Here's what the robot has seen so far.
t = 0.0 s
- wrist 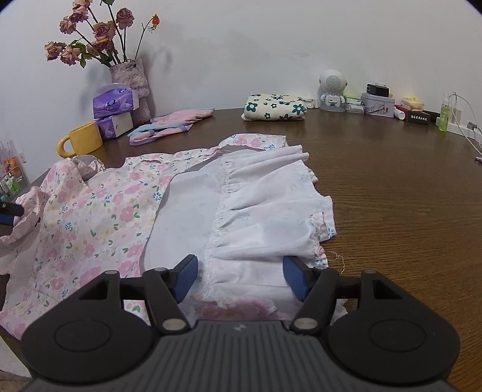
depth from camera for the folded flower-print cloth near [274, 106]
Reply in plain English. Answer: 19.5 inches.
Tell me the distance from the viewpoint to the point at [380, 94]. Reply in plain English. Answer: Maybe 21.5 inches.
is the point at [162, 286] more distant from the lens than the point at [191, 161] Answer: no
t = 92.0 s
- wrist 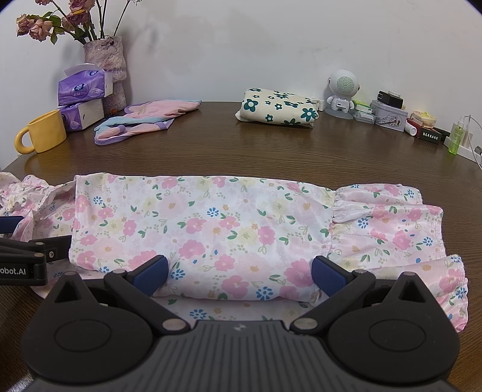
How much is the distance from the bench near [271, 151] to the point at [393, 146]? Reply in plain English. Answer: Close to 11.4 inches.
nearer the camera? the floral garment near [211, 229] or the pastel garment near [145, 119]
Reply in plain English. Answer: The floral garment is the nearer one.
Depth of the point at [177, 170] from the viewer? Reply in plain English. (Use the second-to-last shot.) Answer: Roughly 11.8 inches.
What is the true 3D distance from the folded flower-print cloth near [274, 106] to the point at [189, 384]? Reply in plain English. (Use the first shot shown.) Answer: It's about 21.3 inches.
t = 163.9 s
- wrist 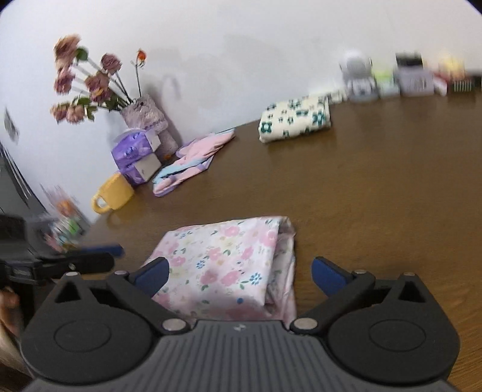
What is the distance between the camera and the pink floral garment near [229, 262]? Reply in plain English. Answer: It's 7.5 inches away.
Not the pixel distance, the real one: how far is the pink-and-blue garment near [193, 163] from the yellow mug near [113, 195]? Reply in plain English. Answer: 10.3 inches or so.
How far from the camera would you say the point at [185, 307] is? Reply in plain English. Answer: It's roughly 6.7 inches from the lens.
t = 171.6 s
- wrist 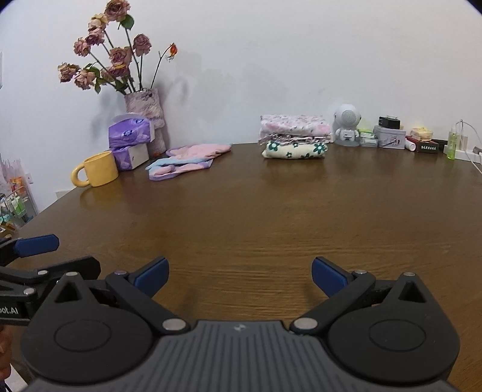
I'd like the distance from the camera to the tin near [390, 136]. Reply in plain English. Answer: The camera is 22.7 inches from the tin near [390, 136].
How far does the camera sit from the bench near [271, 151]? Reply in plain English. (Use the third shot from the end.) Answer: That's 12.5 inches.
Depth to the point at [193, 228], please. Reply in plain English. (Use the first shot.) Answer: Around 8.2 inches.
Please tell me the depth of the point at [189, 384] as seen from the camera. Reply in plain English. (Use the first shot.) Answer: Somewhere near 1.4 inches.
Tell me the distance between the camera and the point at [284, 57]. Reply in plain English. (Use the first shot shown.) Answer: Around 23.6 inches.
